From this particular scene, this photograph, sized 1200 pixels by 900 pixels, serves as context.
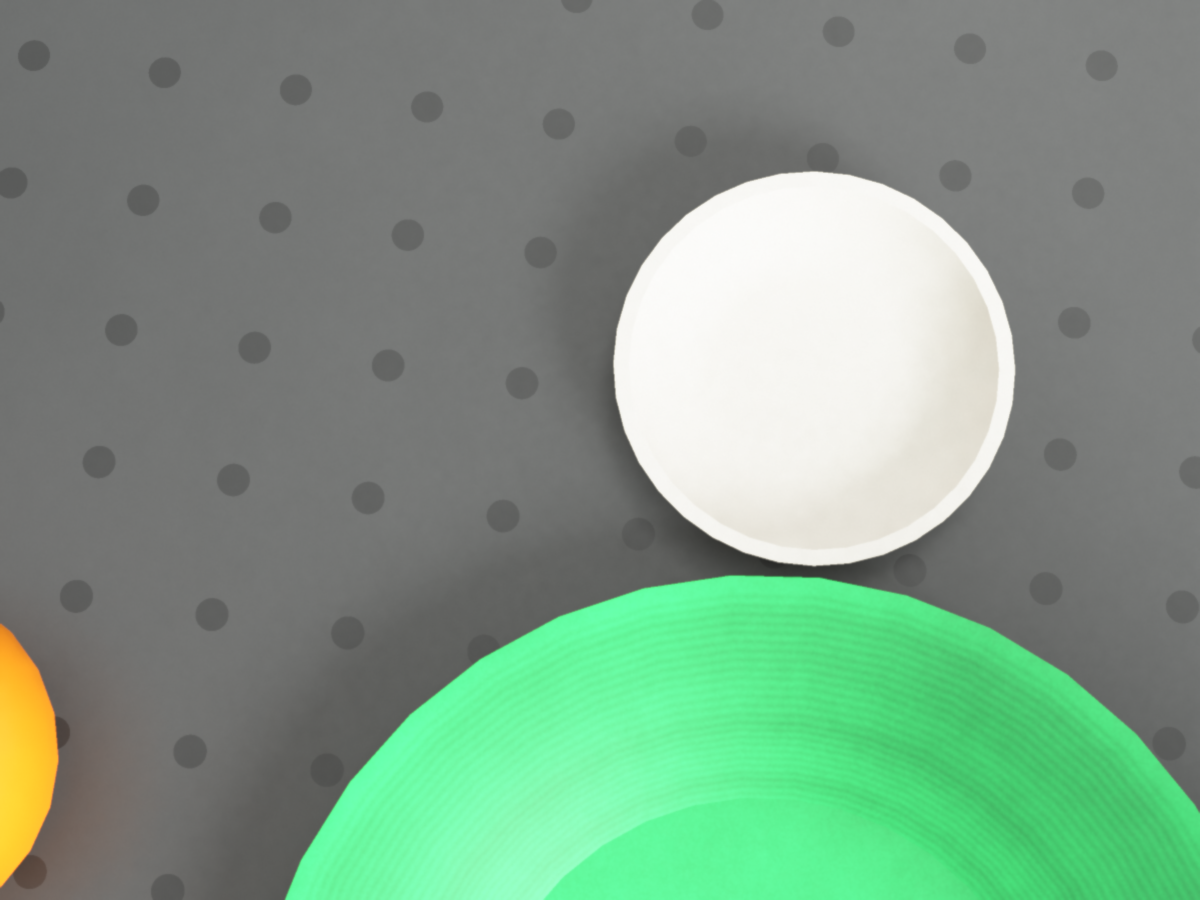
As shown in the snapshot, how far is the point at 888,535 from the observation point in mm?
490

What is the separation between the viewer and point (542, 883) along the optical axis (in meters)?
0.491

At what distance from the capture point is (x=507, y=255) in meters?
0.517

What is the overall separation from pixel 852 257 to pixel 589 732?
110mm

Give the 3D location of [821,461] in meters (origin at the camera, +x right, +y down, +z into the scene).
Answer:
(0.045, 0.002, 0.506)

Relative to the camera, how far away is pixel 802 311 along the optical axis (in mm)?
511

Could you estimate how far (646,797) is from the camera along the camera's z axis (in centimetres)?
49.3

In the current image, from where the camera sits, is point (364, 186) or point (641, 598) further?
point (364, 186)

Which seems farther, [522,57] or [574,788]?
[522,57]

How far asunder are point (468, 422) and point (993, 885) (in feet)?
0.456

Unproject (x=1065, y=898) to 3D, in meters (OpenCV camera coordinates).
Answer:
(0.090, 0.087, 0.487)

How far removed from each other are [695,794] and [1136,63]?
0.581ft

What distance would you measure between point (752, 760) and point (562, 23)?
6.20 inches

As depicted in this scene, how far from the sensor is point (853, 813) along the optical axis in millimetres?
494

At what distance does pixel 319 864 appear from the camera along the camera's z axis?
0.479m

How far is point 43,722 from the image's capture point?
1.526 ft

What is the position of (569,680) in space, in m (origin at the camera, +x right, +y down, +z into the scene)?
(-0.006, 0.045, 0.487)

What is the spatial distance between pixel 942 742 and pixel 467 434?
4.45 inches

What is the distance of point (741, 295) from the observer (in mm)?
511

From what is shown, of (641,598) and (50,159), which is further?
(50,159)

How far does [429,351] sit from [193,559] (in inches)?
2.50
